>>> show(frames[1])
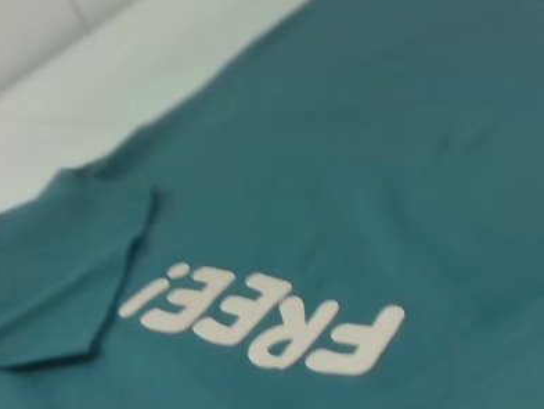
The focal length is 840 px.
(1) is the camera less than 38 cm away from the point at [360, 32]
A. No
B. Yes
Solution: A
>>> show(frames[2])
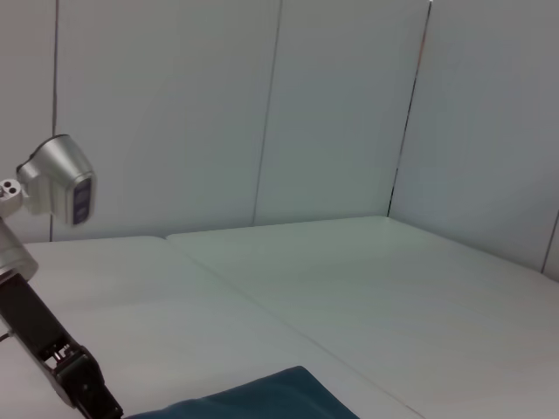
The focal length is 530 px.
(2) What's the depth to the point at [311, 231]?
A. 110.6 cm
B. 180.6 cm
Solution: A
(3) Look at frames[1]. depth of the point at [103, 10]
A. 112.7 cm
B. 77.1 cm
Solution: A
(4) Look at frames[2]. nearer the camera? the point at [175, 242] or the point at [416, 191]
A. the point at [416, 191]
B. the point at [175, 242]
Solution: B
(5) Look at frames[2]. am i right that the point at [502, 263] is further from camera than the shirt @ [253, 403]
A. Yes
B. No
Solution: A
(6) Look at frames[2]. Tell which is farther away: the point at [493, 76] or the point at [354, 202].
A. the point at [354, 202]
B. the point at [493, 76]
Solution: A
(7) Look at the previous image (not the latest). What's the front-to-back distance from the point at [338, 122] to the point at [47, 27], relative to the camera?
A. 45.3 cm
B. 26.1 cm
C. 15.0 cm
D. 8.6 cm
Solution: A
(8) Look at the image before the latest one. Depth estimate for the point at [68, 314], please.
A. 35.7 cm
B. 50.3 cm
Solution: B
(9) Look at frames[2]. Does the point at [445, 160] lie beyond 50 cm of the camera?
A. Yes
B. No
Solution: A
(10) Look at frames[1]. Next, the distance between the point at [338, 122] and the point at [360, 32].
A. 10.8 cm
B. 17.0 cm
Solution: B
